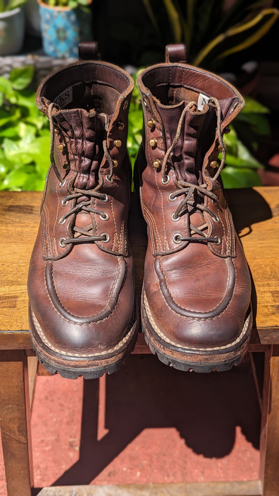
**Question:** I'd like to know the width of the pair of brown leather boots.
**Answer:** About 202 mm

**Question:** The lugged rubber sole @ (83, 362) width?
**Answer:** About 92 mm

**Question:** Which would measure longer end to end, the brown leather boot @ (84, 224) or the pair of brown leather boots?
**Answer:** The brown leather boot

**Question:** distance camera the pair of brown leather boots
**Answer:** About 718 mm

**Question:** Next, the distance between the brown leather boot @ (84, 224) and the pair of brown leather boots @ (169, 209).
**Answer:** About 93 mm

